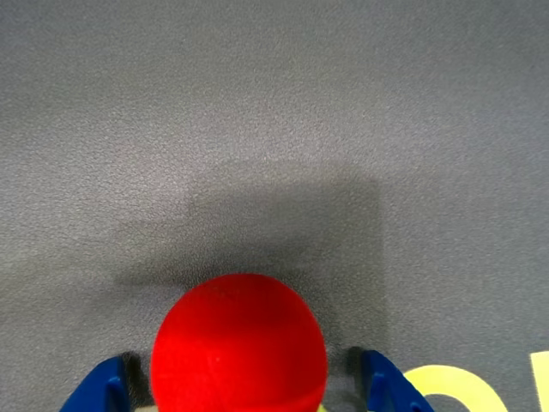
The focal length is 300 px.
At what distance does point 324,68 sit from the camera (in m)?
0.131

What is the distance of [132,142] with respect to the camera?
122 millimetres

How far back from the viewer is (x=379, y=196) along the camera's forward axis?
0.403ft

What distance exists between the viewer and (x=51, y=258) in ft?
0.371

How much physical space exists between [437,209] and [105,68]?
0.495 feet

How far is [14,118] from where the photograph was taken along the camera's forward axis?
0.397 feet

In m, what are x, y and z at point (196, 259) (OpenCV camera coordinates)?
(-0.029, 0.019, 0.115)

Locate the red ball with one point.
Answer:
[238, 348]

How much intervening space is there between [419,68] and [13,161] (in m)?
0.176

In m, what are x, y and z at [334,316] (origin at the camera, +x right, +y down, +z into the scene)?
(0.024, 0.041, 0.115)

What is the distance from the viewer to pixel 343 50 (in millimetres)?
133

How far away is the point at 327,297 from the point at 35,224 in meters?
0.116

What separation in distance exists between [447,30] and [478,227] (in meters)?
0.091

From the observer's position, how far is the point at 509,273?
4.75 inches

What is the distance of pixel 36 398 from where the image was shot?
4.12 inches
